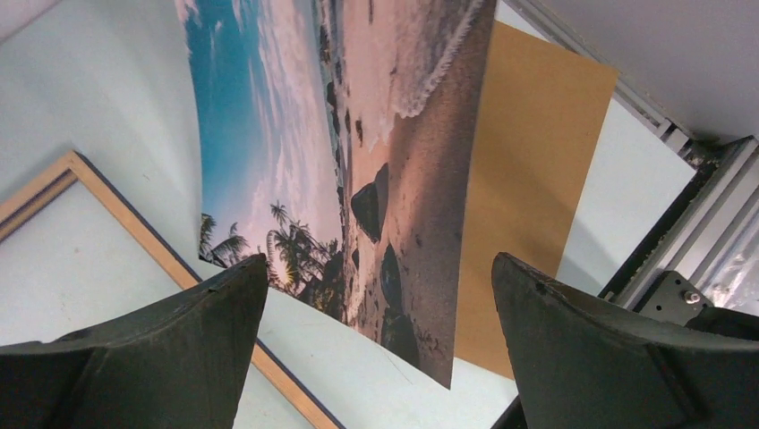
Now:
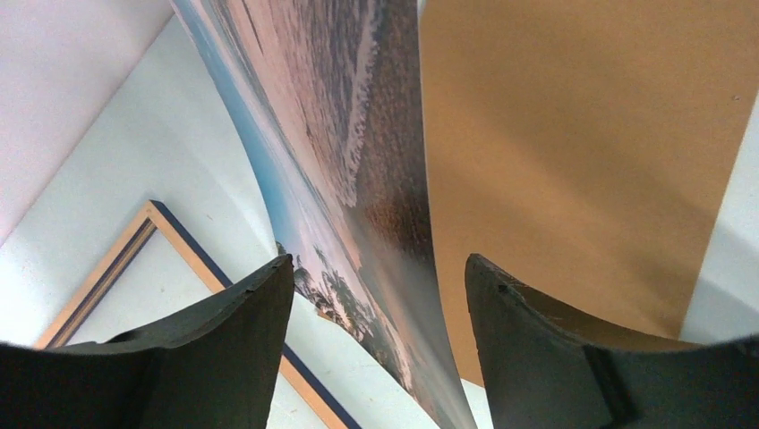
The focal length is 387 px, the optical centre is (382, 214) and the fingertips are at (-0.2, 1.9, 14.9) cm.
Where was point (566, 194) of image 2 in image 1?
[483, 189]
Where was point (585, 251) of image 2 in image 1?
[494, 232]
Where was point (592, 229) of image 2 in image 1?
[500, 216]
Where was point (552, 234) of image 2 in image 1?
[472, 218]
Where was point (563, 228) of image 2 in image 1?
[481, 215]
